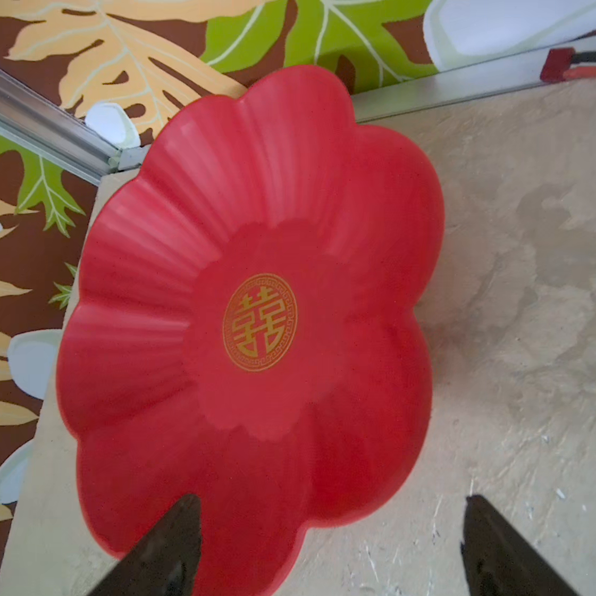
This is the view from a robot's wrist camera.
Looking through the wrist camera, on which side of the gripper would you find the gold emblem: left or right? left
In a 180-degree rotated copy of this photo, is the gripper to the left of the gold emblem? yes
